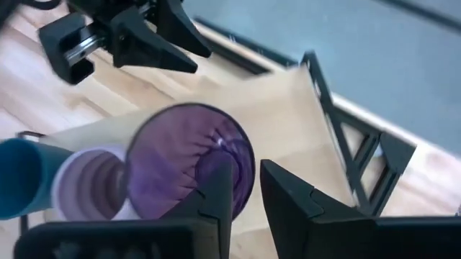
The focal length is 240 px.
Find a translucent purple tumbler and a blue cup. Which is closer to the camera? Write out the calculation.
Translucent purple tumbler: pixel (191, 139), depth: about 15.9 cm
Blue cup: pixel (31, 159), depth: about 26.9 cm
Depths: 15.9 < 26.9
Answer: translucent purple tumbler
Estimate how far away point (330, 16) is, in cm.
141.1
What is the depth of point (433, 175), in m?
0.41
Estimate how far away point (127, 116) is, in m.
0.34
